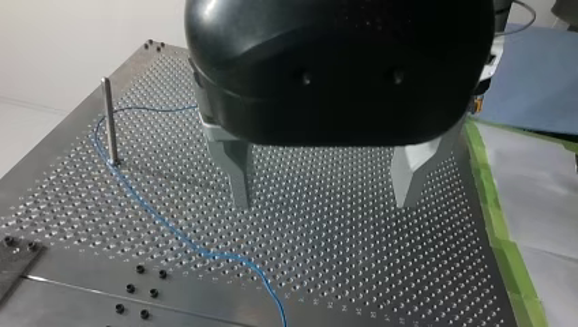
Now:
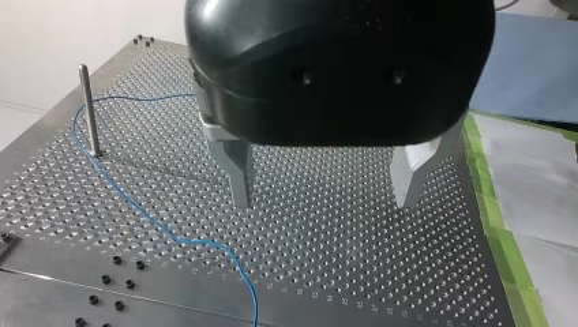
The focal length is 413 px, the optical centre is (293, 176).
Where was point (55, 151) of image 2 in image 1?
[74, 159]
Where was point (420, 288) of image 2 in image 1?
[430, 298]
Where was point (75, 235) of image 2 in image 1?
[98, 243]
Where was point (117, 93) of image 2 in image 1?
[132, 100]
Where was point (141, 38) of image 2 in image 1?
[151, 43]
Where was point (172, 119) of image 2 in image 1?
[186, 127]
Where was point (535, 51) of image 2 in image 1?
[537, 61]
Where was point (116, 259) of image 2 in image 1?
[139, 268]
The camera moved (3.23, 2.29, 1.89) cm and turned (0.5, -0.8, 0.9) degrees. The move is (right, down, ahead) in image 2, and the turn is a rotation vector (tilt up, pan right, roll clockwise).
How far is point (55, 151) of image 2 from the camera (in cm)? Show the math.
In image 1: (74, 159)
Lens distortion: small
Corrected for the turn = (74, 159) rotated by (-0.5, 0.8, -0.9) degrees = (81, 166)
Disparity in x = 81 - 55 = 26 px
Pixels from centre = 81 - 293 = -212 px
Depth = (focal length · move right - pixels from centre · move ahead) / disparity = (413 · 3.23 - (-212) · 1.89) / 26 = (1333.99 - (-400.68)) / 26 = 1734.67 / 26 = 66.7 cm
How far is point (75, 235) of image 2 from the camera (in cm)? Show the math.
In image 1: (98, 243)
Lens distortion: small
Corrected for the turn = (98, 243) rotated by (-0.5, 0.8, -0.9) degrees = (106, 249)
Disparity in x = 106 - 75 = 31 px
Pixels from centre = 106 - 293 = -187 px
Depth = (focal length · move right - pixels from centre · move ahead) / disparity = (413 · 3.23 - (-187) · 1.89) / 31 = (1333.99 - (-353.43)) / 31 = 1687.42 / 31 = 54.4 cm
